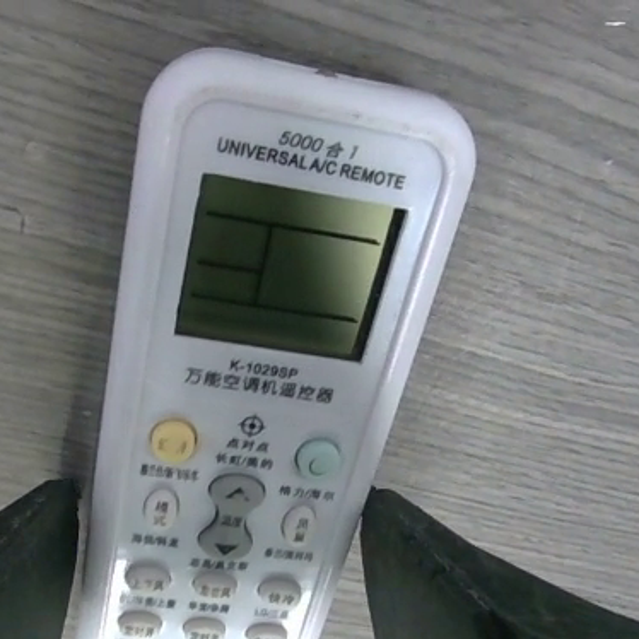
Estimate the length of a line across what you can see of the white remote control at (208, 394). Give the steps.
Actual size ≈ 4.8 cm
Edges: (109, 375), (387, 430)
Size in pixels = √((387 − 109)² + (430 − 375)²) = 283 px
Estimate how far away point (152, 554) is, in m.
0.134
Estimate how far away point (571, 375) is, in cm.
14.8
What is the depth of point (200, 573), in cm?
13.7
